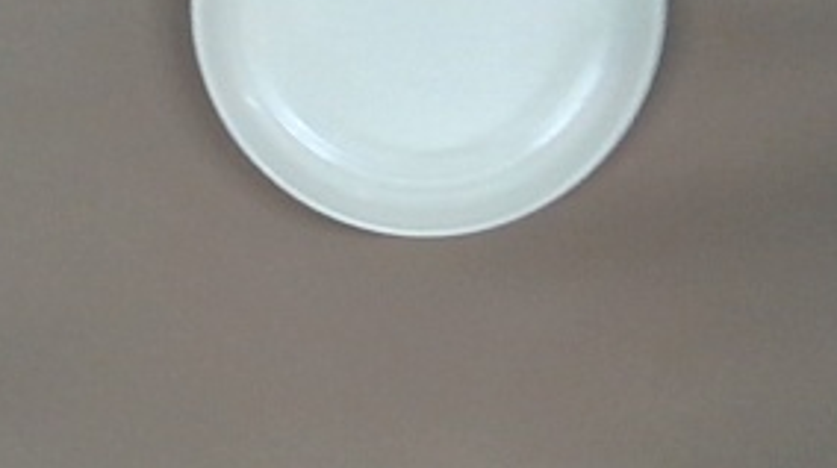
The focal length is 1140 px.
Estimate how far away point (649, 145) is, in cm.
52.4
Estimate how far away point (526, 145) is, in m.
0.514
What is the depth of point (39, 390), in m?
0.556
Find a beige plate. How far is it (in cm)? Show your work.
Location: (428, 1)
Edges: (190, 4), (667, 4)
Apparent size = 667 - 190 = 477 px
Real size ≈ 20.1 cm
Depth = focal length × real size / apparent size = 1140 × 20.1 / 477 = 48.0 cm
